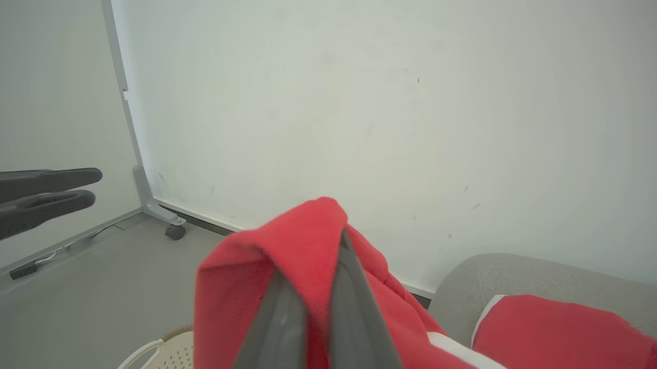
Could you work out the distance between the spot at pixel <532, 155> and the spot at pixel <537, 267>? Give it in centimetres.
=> 22.2
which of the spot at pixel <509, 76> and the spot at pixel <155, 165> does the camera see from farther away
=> spot at pixel <155, 165>
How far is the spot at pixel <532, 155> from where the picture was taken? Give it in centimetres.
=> 48.3
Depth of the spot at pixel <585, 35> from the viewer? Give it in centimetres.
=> 38.5
